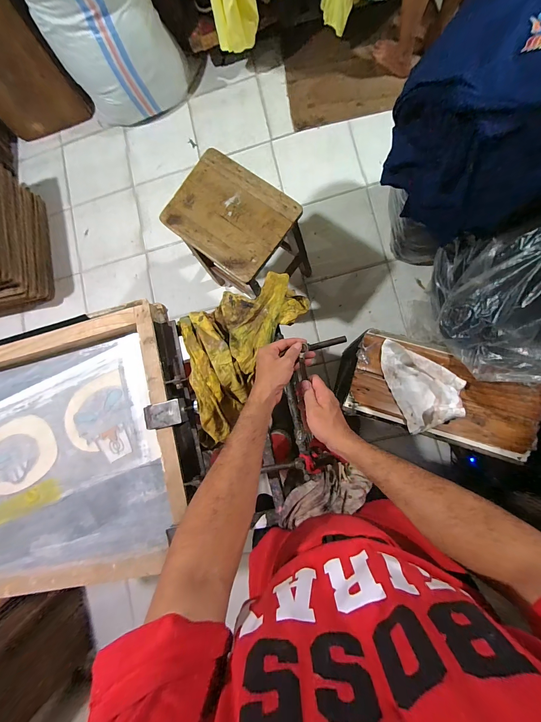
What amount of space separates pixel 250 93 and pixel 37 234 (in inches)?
55.30

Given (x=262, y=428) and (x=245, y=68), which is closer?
(x=262, y=428)

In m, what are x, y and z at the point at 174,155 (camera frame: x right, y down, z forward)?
(-0.531, -1.139, 1.552)

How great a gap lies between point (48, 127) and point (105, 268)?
3.158 ft

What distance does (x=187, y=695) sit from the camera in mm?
210

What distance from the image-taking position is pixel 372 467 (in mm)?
404

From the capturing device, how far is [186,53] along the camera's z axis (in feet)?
4.821

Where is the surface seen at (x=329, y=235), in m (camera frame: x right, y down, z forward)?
(0.294, -0.623, 1.384)

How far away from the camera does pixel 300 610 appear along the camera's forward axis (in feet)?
0.860

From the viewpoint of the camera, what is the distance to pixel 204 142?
1.561 m

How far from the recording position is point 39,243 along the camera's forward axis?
1544mm

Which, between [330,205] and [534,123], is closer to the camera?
[534,123]

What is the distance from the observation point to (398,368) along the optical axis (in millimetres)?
761

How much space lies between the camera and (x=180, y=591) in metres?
0.279

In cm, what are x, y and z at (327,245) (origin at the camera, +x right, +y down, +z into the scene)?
(28.2, -57.0, 138.4)

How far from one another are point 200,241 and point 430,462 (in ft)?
4.295

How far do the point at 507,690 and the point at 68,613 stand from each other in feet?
6.166

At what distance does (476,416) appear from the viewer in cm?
73.0

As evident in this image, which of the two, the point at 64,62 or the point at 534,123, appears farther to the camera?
the point at 64,62

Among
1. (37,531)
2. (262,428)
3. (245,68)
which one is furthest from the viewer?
(245,68)

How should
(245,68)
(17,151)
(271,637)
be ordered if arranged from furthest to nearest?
1. (17,151)
2. (245,68)
3. (271,637)

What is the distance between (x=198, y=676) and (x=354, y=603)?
144 millimetres

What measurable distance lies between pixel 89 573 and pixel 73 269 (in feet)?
5.135
